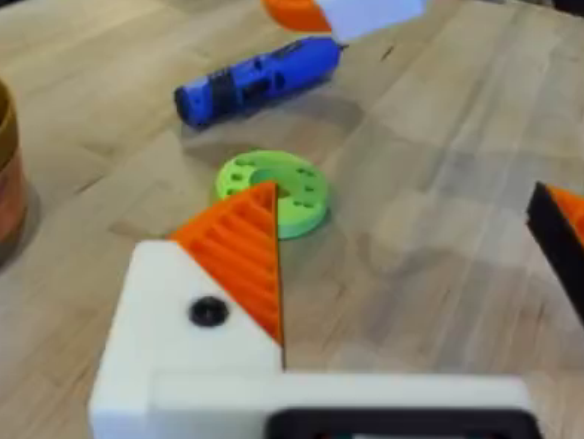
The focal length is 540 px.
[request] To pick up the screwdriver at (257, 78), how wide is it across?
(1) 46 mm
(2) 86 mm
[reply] (1) 46 mm
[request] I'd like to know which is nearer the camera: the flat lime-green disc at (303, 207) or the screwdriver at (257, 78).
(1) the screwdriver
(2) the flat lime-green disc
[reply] (2) the flat lime-green disc
